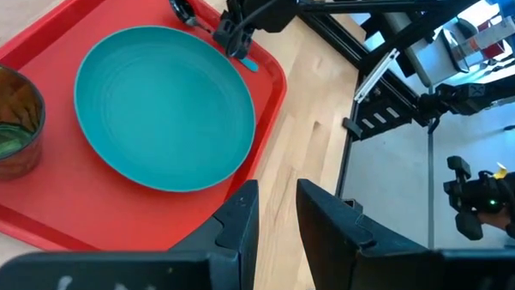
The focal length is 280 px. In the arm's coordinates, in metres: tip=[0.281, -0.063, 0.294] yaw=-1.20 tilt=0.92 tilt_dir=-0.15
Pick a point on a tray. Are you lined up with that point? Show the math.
Tray: at (73, 207)
Spot straight below the gripper: (132, 242)
Offset right in the picture ≈ -0.071 m
Offset up in the picture ≈ 0.036 m
Picture right, in the arm's axes = (cos(yaw), sin(yaw)) = (cos(-1.20), sin(-1.20)) = (0.362, -0.932)
Picture up, in the arm's axes = (-sin(yaw), cos(yaw)) = (0.932, 0.362)
Move = offset right × picture right + offset up × picture up = -0.071 × (0.362, -0.932) + 0.036 × (0.932, 0.362) = (0.008, 0.079) m
Goal = tip + move = (0.281, -0.063) + (0.008, 0.079) = (0.289, 0.016) m
Length of the move = √(0.008² + 0.079²) = 0.079 m
Lined up (within 0.02 m)? 0.079 ≥ 0.02, so no
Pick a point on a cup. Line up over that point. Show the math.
Cup: at (9, 99)
Spot straight below the gripper: (132, 242)
Offset right in the picture ≈ -0.147 m
Offset up in the picture ≈ 0.125 m
Picture right, in the arm's axes = (cos(yaw), sin(yaw)) = (cos(-1.20), sin(-1.20)) = (0.362, -0.932)
Picture up, in the arm's axes = (-sin(yaw), cos(yaw)) = (0.932, 0.362)
Move = offset right × picture right + offset up × picture up = -0.147 × (0.362, -0.932) + 0.125 × (0.932, 0.362) = (0.063, 0.182) m
Goal = tip + move = (0.281, -0.063) + (0.063, 0.182) = (0.344, 0.119) m
Length of the move = √(0.063² + 0.182²) = 0.193 m
Already lined up (within 0.02 m)? 0.193 ≥ 0.02, so no
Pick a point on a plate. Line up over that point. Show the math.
Plate: at (164, 102)
Spot straight below the gripper: (132, 242)
Offset right in the picture ≈ 0.011 m
Offset up in the picture ≈ 0.199 m
Picture right, in the arm's axes = (cos(yaw), sin(yaw)) = (cos(-1.20), sin(-1.20)) = (0.362, -0.932)
Picture up, in the arm's axes = (-sin(yaw), cos(yaw)) = (0.932, 0.362)
Move = offset right × picture right + offset up × picture up = 0.011 × (0.362, -0.932) + 0.199 × (0.932, 0.362) = (0.189, 0.062) m
Goal = tip + move = (0.281, -0.063) + (0.189, 0.062) = (0.470, -0.001) m
Length of the move = √(0.189² + 0.062²) = 0.199 m
Already lined up (within 0.02 m)? 0.199 ≥ 0.02, so no
